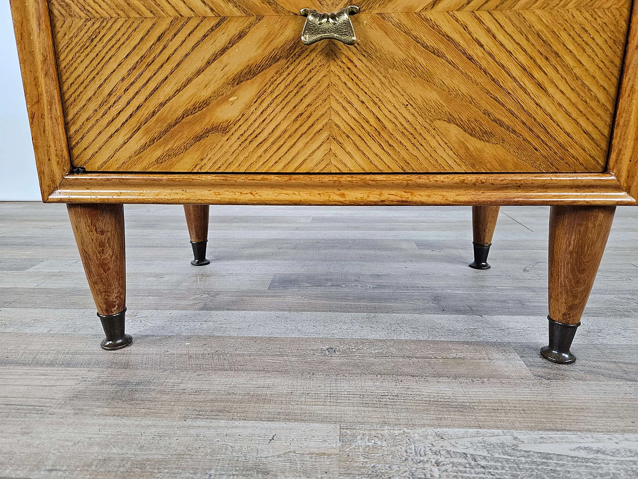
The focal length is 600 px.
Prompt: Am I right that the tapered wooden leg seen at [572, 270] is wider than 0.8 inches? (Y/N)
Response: Y

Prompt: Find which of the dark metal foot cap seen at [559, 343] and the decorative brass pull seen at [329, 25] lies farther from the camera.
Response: the dark metal foot cap

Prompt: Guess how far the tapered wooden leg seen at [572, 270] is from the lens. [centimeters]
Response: 53.7 centimeters

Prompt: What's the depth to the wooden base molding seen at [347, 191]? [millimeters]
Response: 510 millimeters

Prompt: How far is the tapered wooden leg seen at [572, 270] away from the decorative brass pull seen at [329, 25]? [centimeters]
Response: 29.9 centimeters

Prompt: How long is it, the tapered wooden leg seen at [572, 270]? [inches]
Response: 5.6 inches

